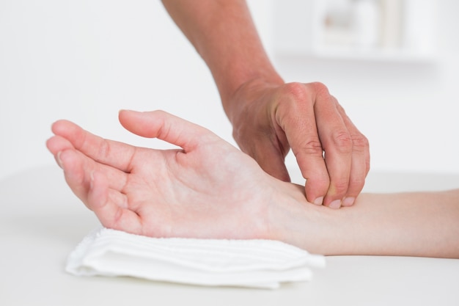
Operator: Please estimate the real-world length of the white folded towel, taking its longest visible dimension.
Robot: 175 mm
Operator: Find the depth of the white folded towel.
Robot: 620 mm
